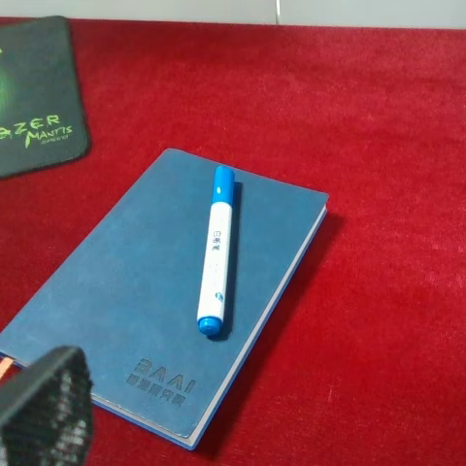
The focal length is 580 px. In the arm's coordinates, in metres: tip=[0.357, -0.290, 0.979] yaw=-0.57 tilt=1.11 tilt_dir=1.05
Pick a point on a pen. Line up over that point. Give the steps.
Pen: pixel (220, 216)
Spot straight below the gripper: below the image
Gap right in the image ≈ -0.078 m
Gap up in the image ≈ 0.238 m
Image right, in the arm's axes = (cos(yaw), sin(yaw)) = (cos(-0.57), sin(-0.57)) = (0.842, -0.540)
Image up, in the arm's axes = (-sin(yaw), cos(yaw)) = (0.540, 0.842)
Move = gap right × image right + gap up × image up = -0.078 × (0.842, -0.540) + 0.238 × (0.540, 0.842) = (0.063, 0.243) m
Target = tip + move = (0.357, -0.290) + (0.063, 0.243) = (0.420, -0.047) m
Length of the move = √(0.063² + 0.243²) = 0.251 m
Already lined up (within 0.02 m)? 0.251 ≥ 0.02, so no
